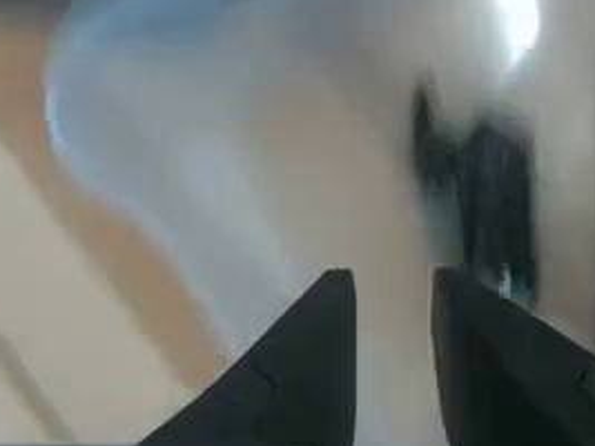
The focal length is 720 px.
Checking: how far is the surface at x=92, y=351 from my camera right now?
About 22.5 centimetres.
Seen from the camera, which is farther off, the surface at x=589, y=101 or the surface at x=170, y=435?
The surface at x=589, y=101.
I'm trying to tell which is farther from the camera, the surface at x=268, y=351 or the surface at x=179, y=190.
The surface at x=179, y=190.
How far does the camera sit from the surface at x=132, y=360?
About 22.3 centimetres.
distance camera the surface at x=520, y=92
About 20.0 centimetres.
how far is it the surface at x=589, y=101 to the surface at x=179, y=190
About 12.1 centimetres.
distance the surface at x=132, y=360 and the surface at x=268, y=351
About 15.5 centimetres.
